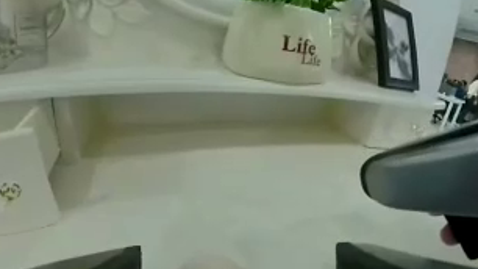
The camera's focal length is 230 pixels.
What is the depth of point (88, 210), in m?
0.163
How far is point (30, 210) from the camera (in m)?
0.126
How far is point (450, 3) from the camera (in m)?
0.487
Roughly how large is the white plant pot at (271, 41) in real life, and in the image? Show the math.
Real size ≈ 11.7 cm
Opposite edges: (227, 34), (332, 51)
Size in the image = √((332 − 227)² + (51 − 34)²) = 106 px
